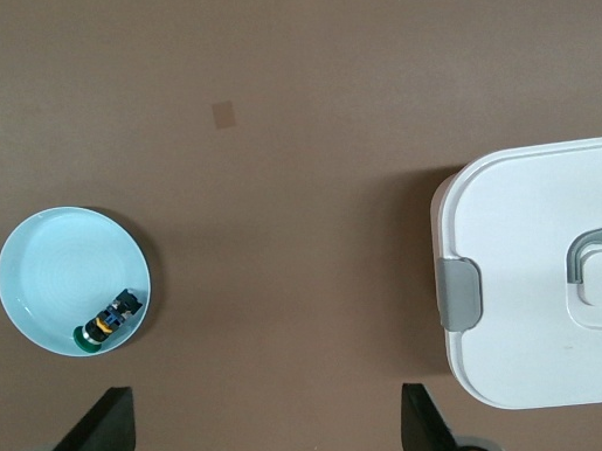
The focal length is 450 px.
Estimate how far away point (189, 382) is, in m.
0.57
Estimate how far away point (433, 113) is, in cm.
51.9
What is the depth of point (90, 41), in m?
0.52
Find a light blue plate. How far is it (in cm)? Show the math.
Location: (68, 258)
Opposite edges: (18, 226), (129, 337)
Size in the image = √((129 − 18)² + (337 − 226)²) = 157 px
Physical size ≈ 18.8 cm
Depth = focal length × physical size ÷ size in the image = 450 × 18.8 ÷ 157 = 53.9 cm
